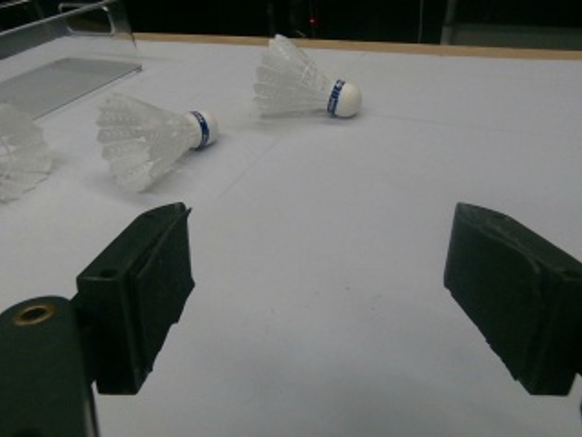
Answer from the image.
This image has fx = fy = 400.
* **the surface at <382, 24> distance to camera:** 1.05 metres
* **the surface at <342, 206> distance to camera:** 0.23 metres
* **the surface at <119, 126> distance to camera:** 0.26 metres
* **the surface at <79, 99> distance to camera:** 0.40 metres
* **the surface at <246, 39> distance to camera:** 0.52 metres
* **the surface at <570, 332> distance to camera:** 0.07 metres
